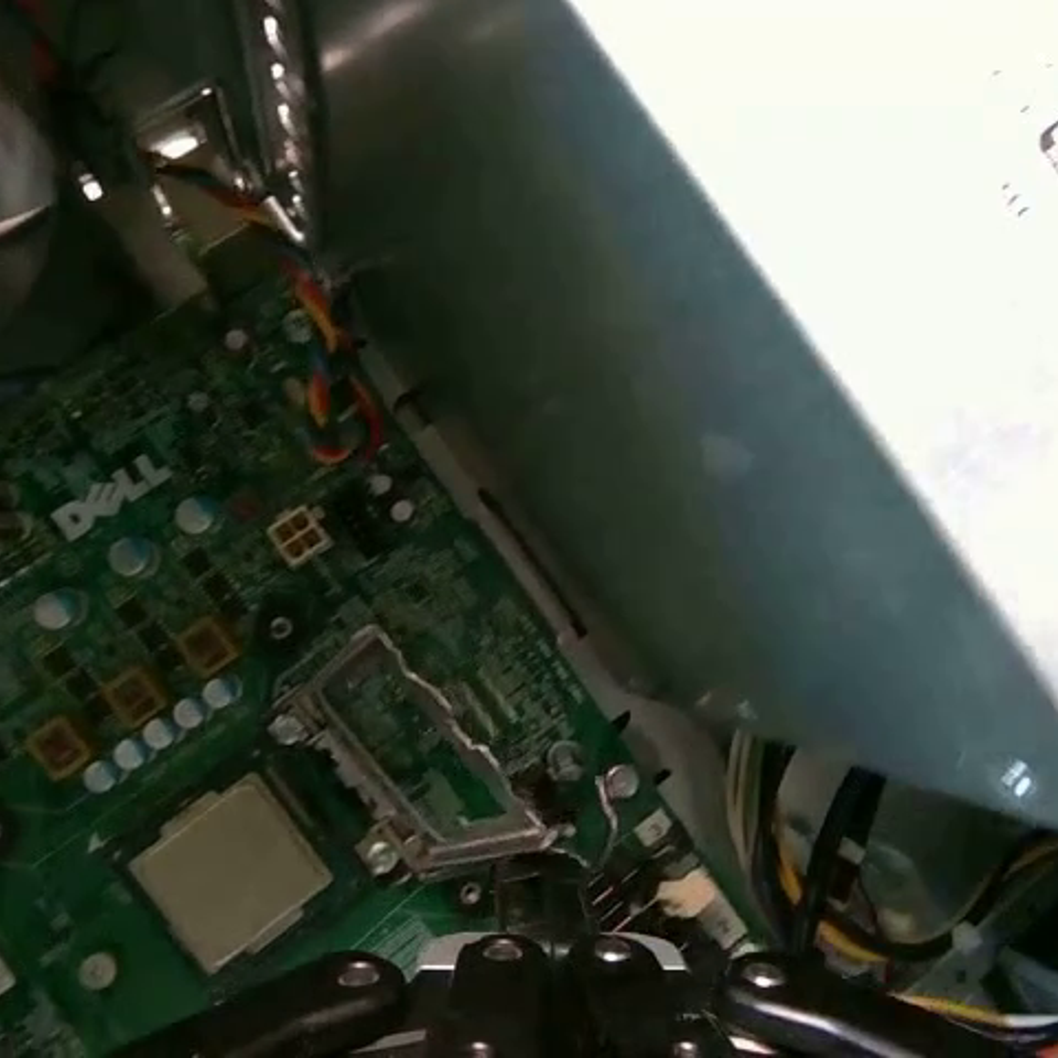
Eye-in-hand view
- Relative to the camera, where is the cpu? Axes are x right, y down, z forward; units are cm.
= -5.7, 7.2, 18.9
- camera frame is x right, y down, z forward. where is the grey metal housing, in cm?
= 2.4, -1.4, 8.7
